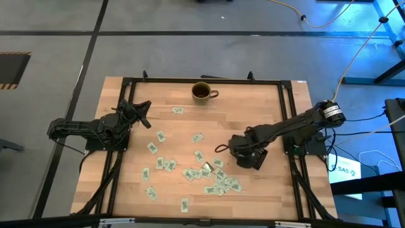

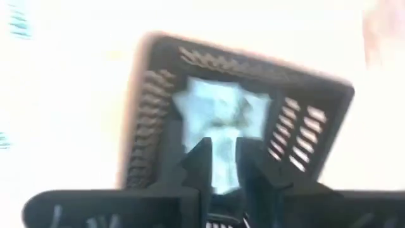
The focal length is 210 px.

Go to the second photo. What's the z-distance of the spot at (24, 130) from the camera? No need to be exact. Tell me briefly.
About 17 centimeters from the camera.
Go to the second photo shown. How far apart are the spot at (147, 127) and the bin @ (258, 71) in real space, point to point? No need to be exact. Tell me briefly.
It comes to 8 centimeters.
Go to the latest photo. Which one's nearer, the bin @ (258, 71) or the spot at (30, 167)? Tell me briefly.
That would be the bin @ (258, 71).
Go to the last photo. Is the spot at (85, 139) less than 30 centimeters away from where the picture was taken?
Yes
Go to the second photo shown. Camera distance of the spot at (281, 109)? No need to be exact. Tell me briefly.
Its depth is about 16 centimeters.
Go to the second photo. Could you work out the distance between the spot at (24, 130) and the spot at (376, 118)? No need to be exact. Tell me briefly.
29 centimeters
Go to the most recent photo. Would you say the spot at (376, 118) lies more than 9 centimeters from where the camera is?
Yes
